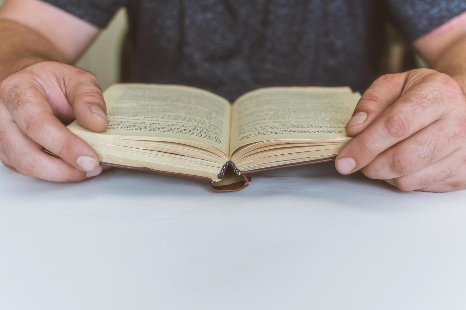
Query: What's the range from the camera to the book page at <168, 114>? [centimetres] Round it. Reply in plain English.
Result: The camera sees the book page at <168, 114> at a depth of 40 cm.
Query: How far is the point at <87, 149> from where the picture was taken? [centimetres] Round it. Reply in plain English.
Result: Relative to the camera, the point at <87, 149> sits at a depth of 35 cm.
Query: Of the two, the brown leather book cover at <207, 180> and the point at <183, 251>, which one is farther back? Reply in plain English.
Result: Measured from the camera, the farther of the brown leather book cover at <207, 180> and the point at <183, 251> is the brown leather book cover at <207, 180>.
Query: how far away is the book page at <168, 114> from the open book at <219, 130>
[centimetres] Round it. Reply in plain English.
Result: The distance of the open book at <219, 130> from the book page at <168, 114> is about 4 cm.
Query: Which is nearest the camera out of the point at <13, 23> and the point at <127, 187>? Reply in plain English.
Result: Of the point at <13, 23> and the point at <127, 187>, nearest the camera position is the point at <127, 187>.
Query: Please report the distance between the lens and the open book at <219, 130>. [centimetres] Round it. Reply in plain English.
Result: Looking through the camera, the open book at <219, 130> is about 40 cm away.
